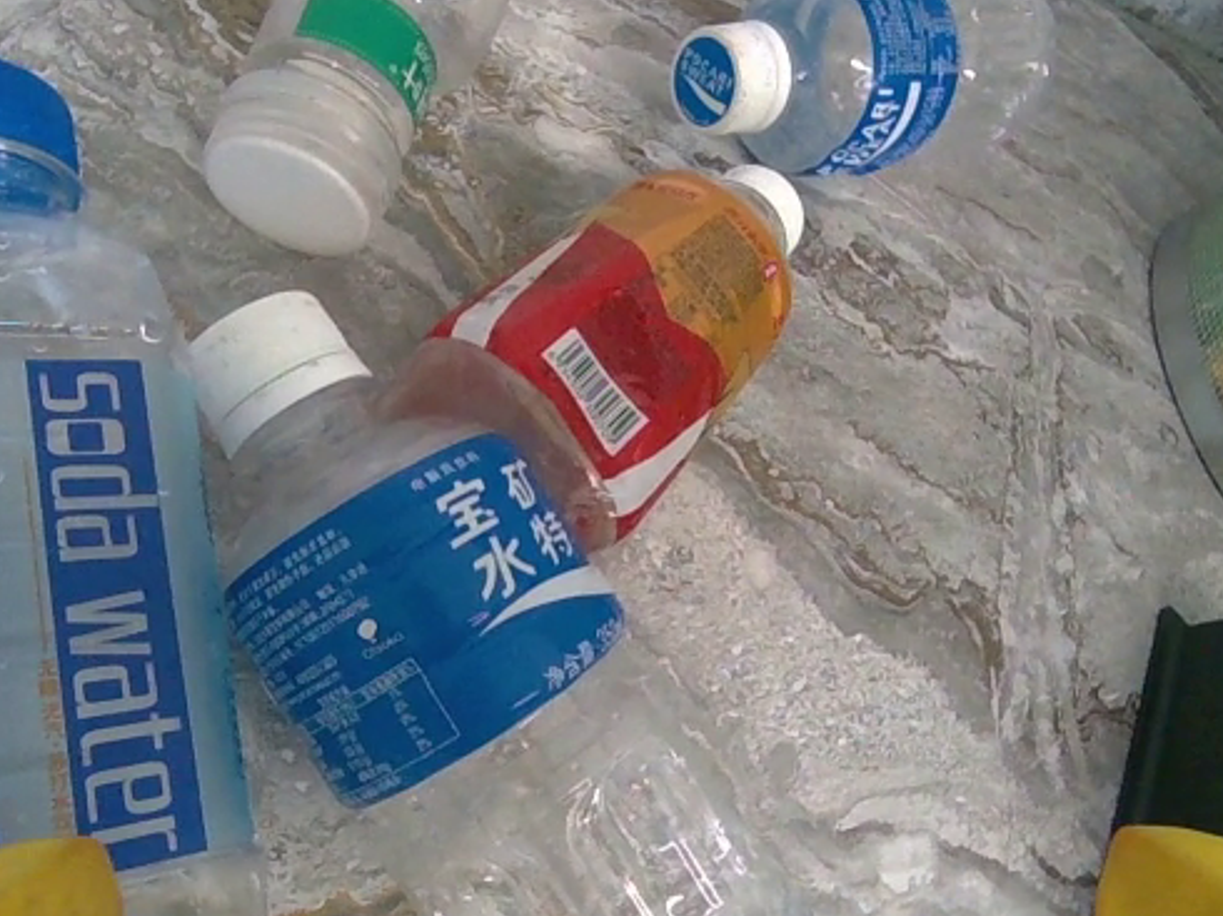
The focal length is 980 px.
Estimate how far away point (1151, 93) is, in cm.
53.5
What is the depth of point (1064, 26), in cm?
50.4
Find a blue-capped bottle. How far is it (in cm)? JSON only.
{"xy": [852, 68], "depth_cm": 28.9}
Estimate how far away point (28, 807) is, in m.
0.126
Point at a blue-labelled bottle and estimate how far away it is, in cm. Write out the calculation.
Pixel: (423, 617)
Edge pixels: (342, 799), (622, 615)
Size in pixels = √((622 − 342)² + (799 − 615)²) = 335 px
Actual size ≈ 5.8 cm
Depth = focal length × actual size / size in pixels = 980 × 5.8 / 335 = 17.0 cm
